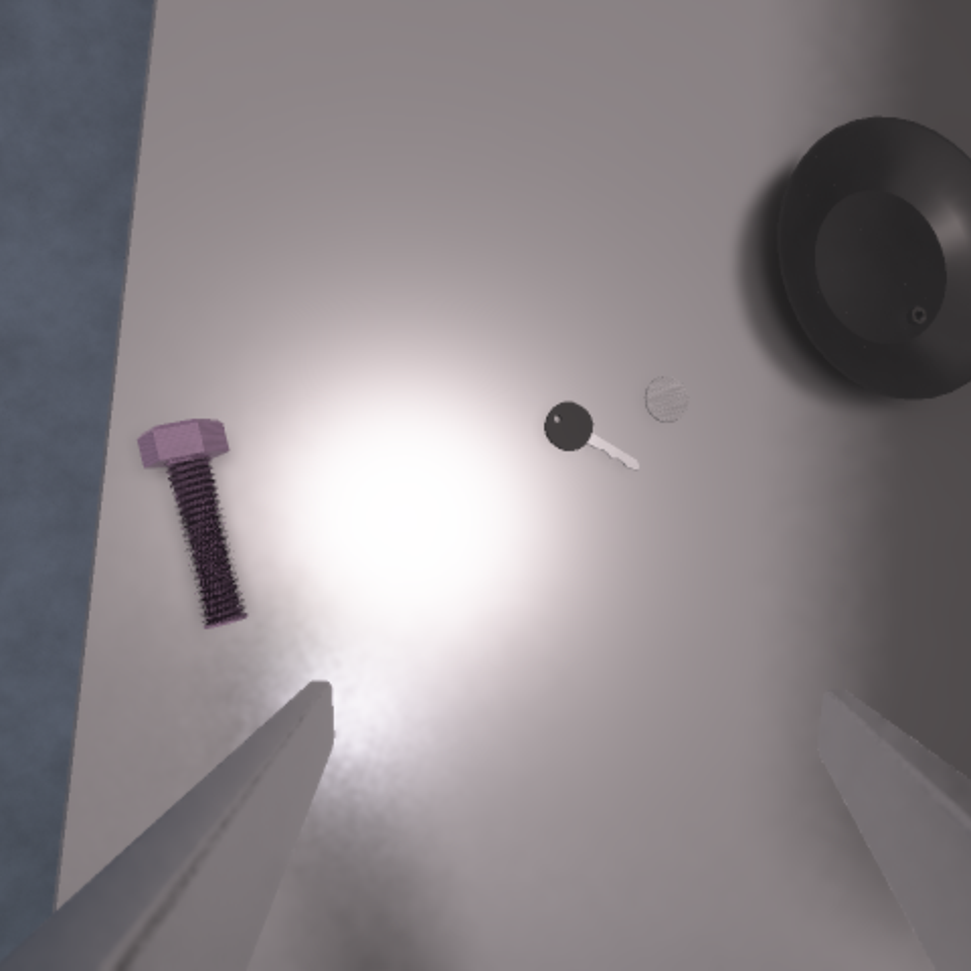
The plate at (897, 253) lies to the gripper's right.
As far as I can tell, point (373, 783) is 37.9 cm from the camera.
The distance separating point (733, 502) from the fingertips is 30.3 cm.
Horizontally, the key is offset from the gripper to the right.
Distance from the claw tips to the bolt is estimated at 24.2 cm.
